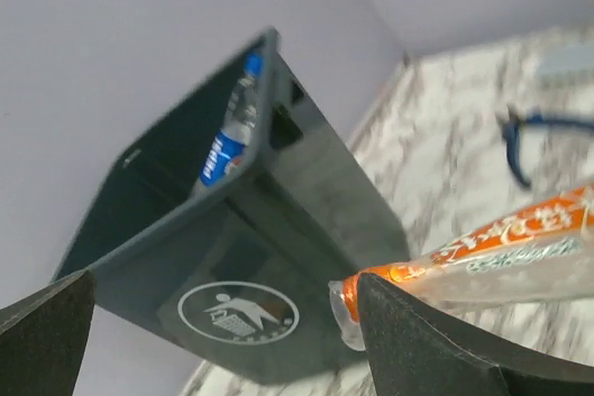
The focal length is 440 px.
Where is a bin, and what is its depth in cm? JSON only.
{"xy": [225, 269], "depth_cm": 42.1}
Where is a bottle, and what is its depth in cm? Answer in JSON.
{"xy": [230, 143], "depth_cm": 52.9}
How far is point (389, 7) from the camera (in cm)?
87.8
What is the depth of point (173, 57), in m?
0.704
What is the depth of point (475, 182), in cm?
61.3
